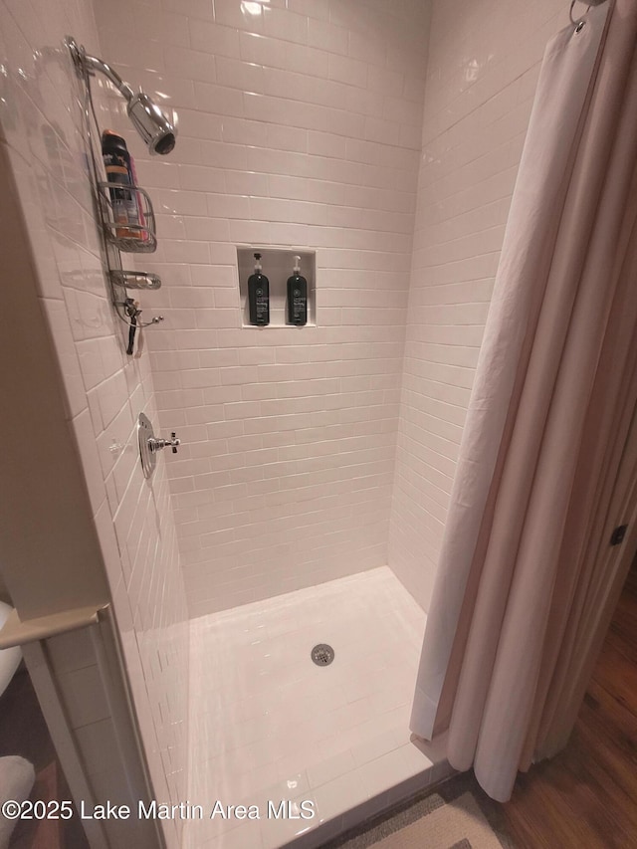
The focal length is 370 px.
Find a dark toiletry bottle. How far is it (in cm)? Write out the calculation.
Pixel: (120, 185)
Opposite edges: (110, 129), (130, 238)
Span in pixels = √((130 - 110)² + (238 - 129)²) = 111 px
True span ≈ 20.8 cm
Depth = focal length · true span / span in pixels = 370 · 20.8 / 111 = 69.3 cm
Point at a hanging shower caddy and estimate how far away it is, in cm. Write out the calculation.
Pixel: (131, 194)
Opposite edges: (102, 60), (131, 352)
Span in pixels = √((131 - 102)² + (352 - 60)²) = 293 px
True span ≈ 57.2 cm
Depth = focal length · true span / span in pixels = 370 · 57.2 / 293 = 72.2 cm
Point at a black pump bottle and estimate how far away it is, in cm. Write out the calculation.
Pixel: (259, 296)
Opposite edges: (257, 254), (260, 325)
Span in pixels = √((260 - 257)² + (325 - 254)²) = 71 px
True span ≈ 23.0 cm
Depth = focal length · true span / span in pixels = 370 · 23.0 / 71 = 119.9 cm
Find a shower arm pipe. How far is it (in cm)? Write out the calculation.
Pixel: (107, 73)
Opposite edges: (81, 52), (133, 96)
Span in pixels = √((133 - 81)² + (96 - 52)²) = 68 px
True span ≈ 11.7 cm
Depth = focal length · true span / span in pixels = 370 · 11.7 / 68 = 63.7 cm
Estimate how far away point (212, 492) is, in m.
1.31
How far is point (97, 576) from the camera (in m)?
0.51
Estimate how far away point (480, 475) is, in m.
0.77
